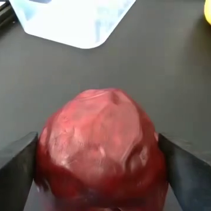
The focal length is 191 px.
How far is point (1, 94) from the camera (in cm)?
19.0
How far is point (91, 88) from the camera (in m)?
0.182
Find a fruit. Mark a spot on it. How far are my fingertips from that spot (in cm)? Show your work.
Where the fingertips would meet: pixel (99, 140), depth ≈ 11.0 cm
Fruit: pixel (101, 143), depth ≈ 7.8 cm
Forward = object depth − fingertip depth = 7.8 − 11.0 = -3.2 cm
Right of the fingertips ≈ -0.2 cm
Down from the fingertips ≈ -0.4 cm
Total distance = √(forward² + right² + down²) = √((-3.2)² + (-0.2)² + (-0.4)²) = 3.2 cm
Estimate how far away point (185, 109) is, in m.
0.158
